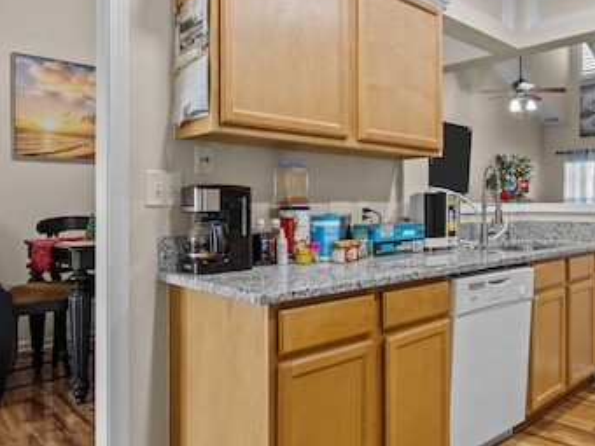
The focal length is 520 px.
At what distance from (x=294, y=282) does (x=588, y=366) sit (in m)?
2.20

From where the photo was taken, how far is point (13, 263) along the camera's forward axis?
4.54 meters

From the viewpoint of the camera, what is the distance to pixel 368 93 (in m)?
2.23

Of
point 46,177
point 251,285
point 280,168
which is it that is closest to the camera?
point 251,285

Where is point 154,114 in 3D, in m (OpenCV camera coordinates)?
(-0.50, -0.40, 2.00)

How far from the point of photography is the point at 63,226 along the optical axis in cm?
444

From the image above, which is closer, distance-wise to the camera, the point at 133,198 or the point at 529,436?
the point at 133,198

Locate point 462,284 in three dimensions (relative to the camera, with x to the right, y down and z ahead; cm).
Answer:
(67, 25, 204)

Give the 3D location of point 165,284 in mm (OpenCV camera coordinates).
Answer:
(-457, 217, 2009)

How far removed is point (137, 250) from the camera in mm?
1960

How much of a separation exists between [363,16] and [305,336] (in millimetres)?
1387

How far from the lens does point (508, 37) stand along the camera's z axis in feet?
11.1

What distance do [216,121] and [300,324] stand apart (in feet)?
2.41

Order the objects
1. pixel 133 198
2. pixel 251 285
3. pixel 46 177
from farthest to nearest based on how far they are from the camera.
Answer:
pixel 46 177, pixel 133 198, pixel 251 285

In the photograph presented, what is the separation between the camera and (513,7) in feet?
11.3

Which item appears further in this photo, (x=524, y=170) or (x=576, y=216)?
(x=524, y=170)

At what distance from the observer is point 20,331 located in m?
4.55

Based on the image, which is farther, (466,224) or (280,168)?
(466,224)

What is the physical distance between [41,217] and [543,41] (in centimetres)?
409

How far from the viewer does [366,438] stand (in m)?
1.75

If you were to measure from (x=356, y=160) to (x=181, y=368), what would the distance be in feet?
4.14

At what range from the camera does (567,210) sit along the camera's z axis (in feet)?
10.6

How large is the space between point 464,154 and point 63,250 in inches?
126
